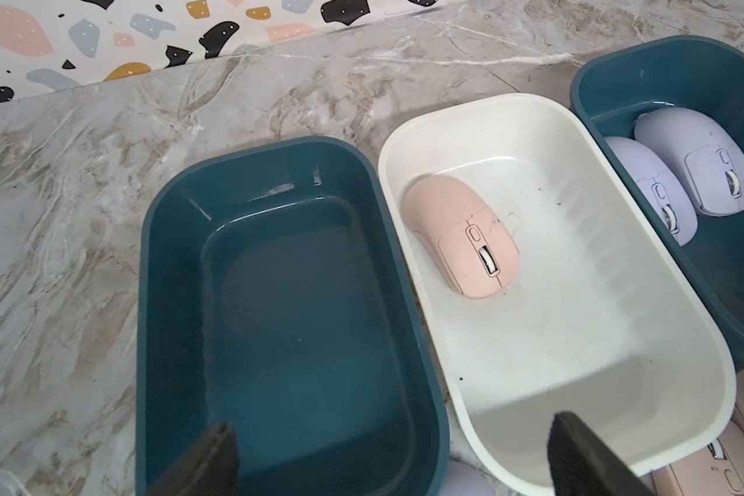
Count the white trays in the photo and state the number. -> one
Measure longest side of the boxed pink mouse seen at (463, 237). -> 4.2 in
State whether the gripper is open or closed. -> open
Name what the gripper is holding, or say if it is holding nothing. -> nothing
